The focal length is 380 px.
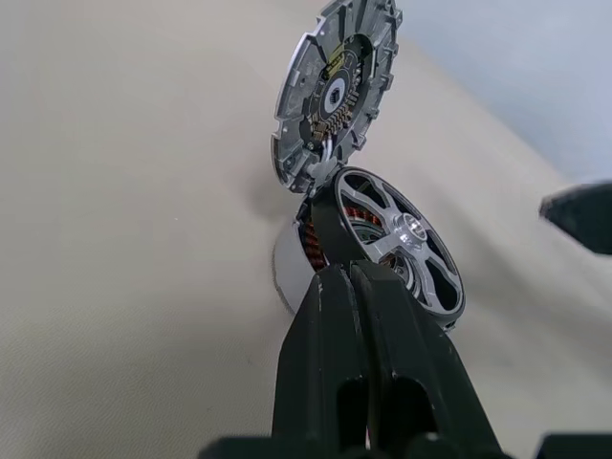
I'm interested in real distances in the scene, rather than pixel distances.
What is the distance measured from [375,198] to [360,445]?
12.4 centimetres

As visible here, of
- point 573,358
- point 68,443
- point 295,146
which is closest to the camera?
point 68,443

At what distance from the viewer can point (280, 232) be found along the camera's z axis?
0.171 m

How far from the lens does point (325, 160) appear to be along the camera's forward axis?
0.153m

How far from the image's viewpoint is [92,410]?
9.6 cm

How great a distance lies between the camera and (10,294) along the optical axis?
10.4 cm

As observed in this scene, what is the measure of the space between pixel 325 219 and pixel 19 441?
10.9cm

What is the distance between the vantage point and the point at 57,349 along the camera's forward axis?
0.332 ft

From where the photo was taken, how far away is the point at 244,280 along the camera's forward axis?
0.148m

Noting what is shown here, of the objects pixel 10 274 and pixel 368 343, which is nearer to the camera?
pixel 368 343

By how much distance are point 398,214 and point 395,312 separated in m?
0.102

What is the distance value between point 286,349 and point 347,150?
112 millimetres

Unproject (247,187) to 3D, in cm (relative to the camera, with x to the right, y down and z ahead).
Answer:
(-2.8, -2.0, 18.0)

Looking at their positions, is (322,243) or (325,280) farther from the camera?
(322,243)

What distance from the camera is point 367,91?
15.6 cm

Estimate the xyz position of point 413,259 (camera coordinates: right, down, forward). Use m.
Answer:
(0.043, 0.012, 0.153)

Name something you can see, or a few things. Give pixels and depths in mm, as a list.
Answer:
- motor housing (292,268): 145 mm
- spoked rotor (398,245): 152 mm
- lid (335,91): 141 mm

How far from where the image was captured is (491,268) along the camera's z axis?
0.841ft
